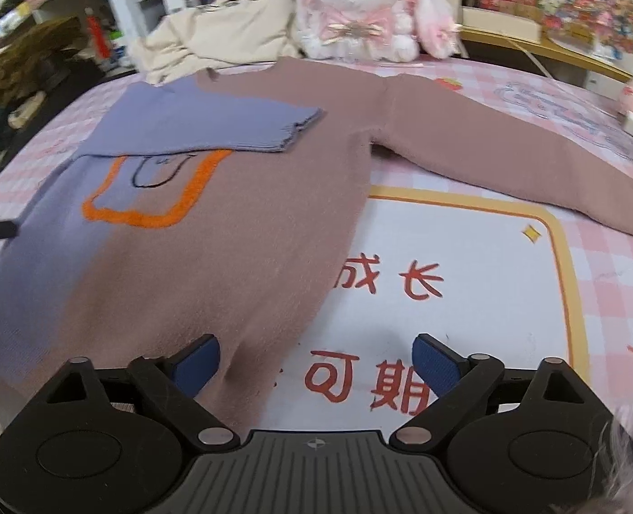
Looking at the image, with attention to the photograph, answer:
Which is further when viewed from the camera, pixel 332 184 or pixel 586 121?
pixel 586 121

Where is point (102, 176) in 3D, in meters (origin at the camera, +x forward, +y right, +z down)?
(0.292, -0.222, -0.084)

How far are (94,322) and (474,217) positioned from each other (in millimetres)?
262

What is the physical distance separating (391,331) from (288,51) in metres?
0.415

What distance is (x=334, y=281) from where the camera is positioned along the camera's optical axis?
18.2 centimetres

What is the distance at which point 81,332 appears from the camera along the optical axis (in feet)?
0.589

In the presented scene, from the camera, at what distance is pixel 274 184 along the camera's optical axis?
0.777 ft

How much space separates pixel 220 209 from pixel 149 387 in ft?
0.575

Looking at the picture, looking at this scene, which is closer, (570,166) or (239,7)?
(570,166)

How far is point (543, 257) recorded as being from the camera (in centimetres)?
18.0

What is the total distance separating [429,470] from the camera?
46 millimetres

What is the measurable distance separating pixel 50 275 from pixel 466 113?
396 mm

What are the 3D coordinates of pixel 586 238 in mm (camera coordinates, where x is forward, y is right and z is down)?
(184, 193, -13)

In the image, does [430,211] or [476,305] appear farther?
[430,211]

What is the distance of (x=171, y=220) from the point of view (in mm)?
231

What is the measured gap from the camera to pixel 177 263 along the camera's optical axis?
0.205 m

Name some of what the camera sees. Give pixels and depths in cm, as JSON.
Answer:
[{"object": "white plush rabbit", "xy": [366, 7], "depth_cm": 32.2}, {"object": "mauve sleeve", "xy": [527, 156], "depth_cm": 23.3}]

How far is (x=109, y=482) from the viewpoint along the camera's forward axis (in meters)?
0.038
